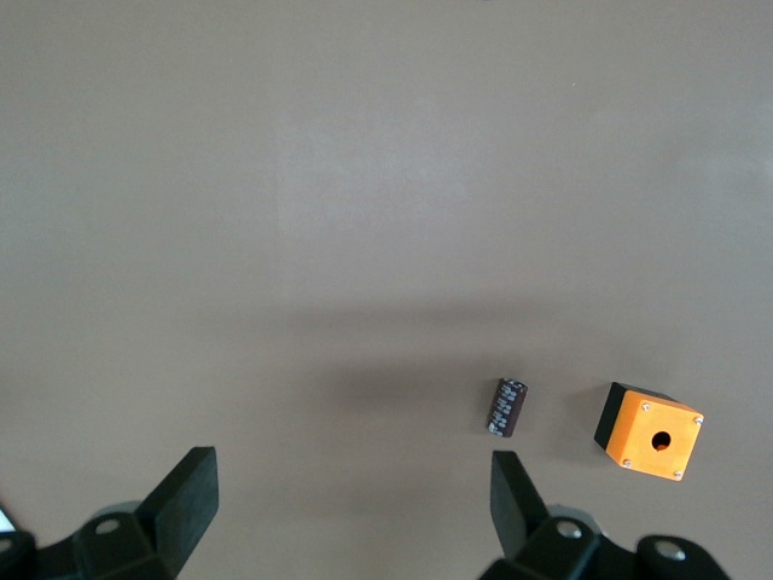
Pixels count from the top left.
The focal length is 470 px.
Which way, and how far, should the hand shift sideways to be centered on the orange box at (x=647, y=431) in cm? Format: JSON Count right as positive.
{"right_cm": 29.0}
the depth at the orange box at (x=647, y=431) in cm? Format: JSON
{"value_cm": 49.5}
